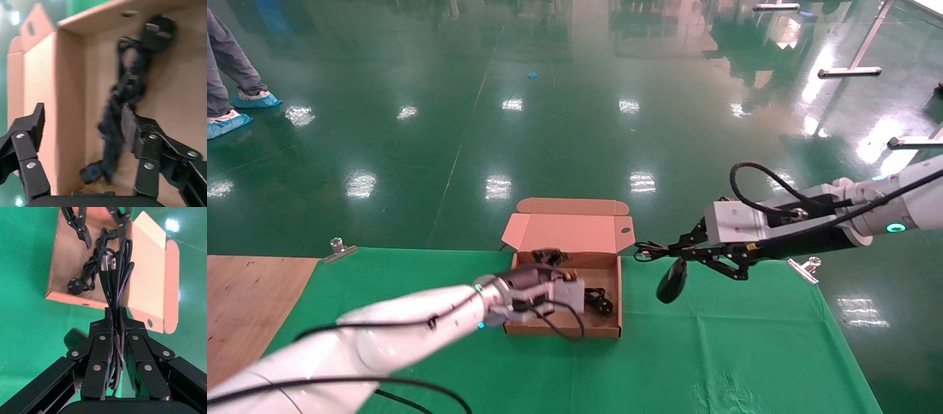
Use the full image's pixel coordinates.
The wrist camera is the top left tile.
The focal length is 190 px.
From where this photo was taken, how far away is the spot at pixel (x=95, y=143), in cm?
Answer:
27.5 cm
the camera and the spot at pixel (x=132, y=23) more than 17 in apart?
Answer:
no
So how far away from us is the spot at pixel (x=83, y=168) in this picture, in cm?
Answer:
28.5 cm
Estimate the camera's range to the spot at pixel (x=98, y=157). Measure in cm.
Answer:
27.3 cm
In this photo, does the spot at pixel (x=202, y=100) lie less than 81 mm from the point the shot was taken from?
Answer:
no
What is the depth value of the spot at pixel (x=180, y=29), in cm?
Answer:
20.4 cm
